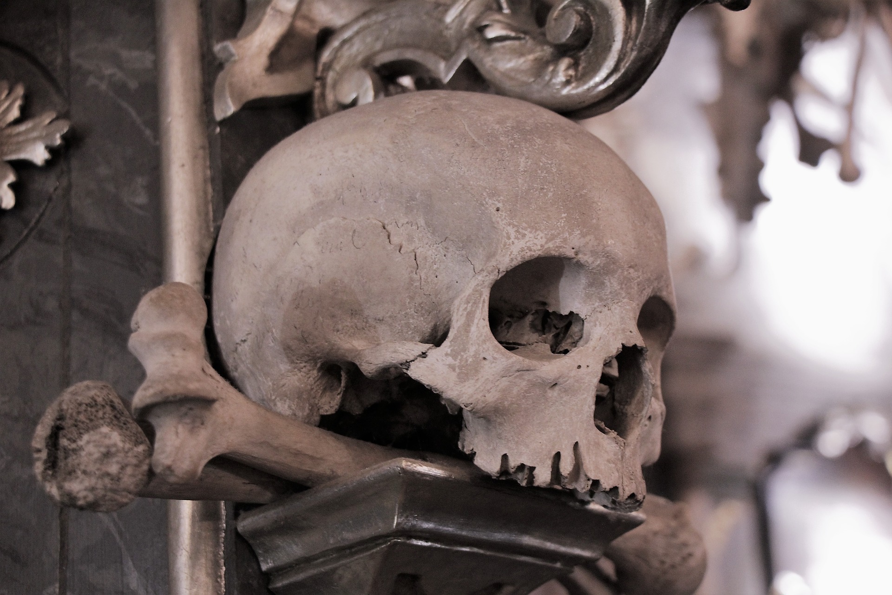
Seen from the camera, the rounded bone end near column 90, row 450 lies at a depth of 19in.
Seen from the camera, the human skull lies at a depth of 21in.
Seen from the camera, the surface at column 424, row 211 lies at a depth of 22in.
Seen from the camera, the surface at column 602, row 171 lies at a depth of 22in.
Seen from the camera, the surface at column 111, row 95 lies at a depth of 27in.
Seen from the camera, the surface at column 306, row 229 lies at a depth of 22in.
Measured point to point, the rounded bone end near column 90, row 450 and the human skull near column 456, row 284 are 6in apart.
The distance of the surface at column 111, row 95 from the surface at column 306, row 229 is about 7in.
